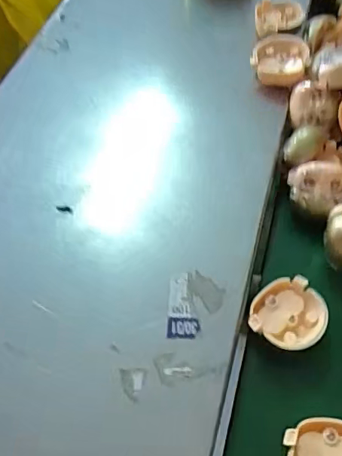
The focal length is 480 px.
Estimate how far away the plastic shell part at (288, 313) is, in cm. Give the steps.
Edges: (248, 314), (329, 314)
True size ~ 5.2 cm
Size in pixels = 329 - 248 = 81 px
Depth = focal length * true size / size in pixels = 480 * 5.2 / 81 = 30.8 cm
